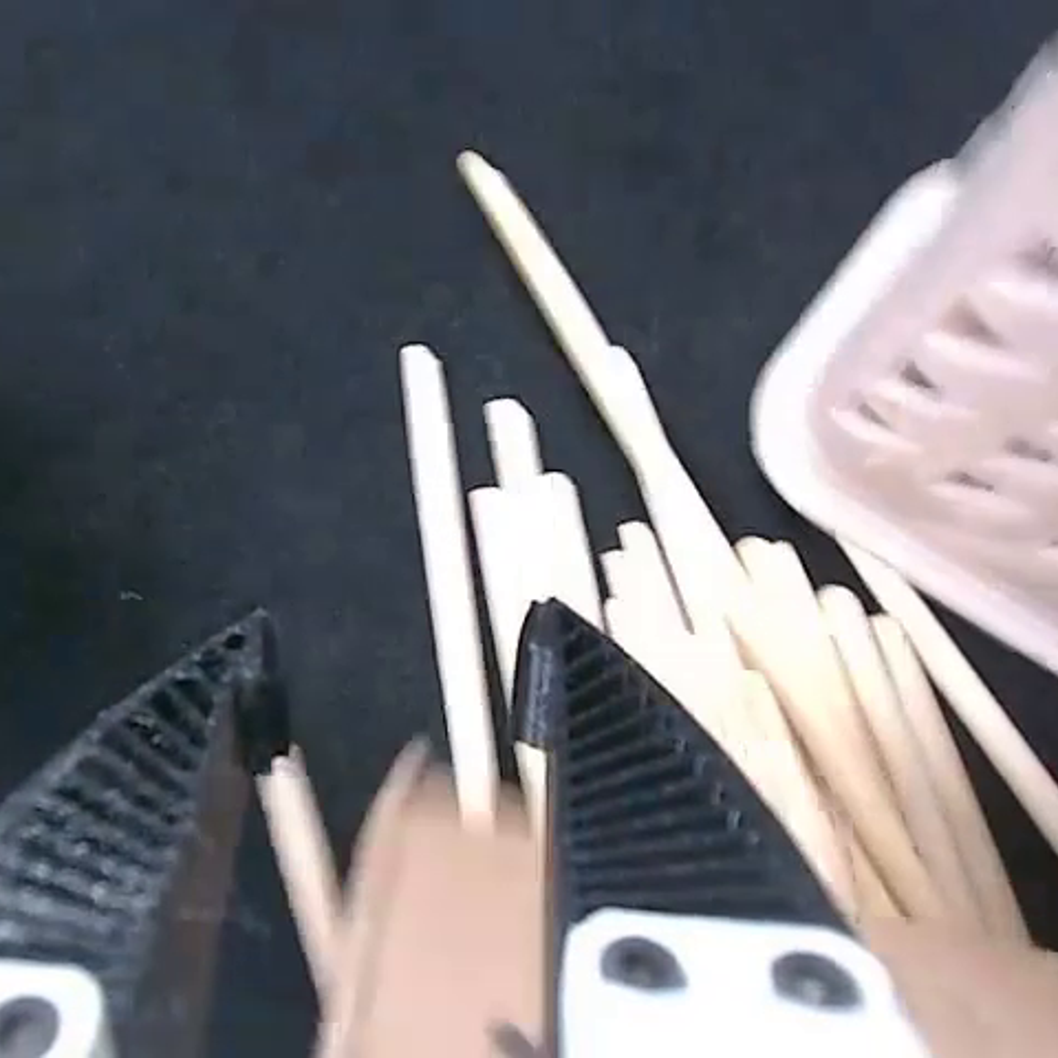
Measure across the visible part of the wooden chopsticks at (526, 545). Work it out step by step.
True size ≈ 2.0 cm
Edges: (476, 555), (584, 534)
Apparent size = √((584 − 476)² + (555 − 534)²) = 110 px
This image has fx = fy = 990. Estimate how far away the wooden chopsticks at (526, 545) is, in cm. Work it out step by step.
Distance = focal length × true size ÷ apparent size = 990 × 2.0 ÷ 110 = 18.0 cm
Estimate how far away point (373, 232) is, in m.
0.20
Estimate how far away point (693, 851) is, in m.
0.09
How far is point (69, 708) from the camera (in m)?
0.19
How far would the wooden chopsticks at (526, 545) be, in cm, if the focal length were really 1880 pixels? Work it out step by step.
Distance = focal length × true size ÷ apparent size = 1880 × 2.0 ÷ 110 = 34.2 cm
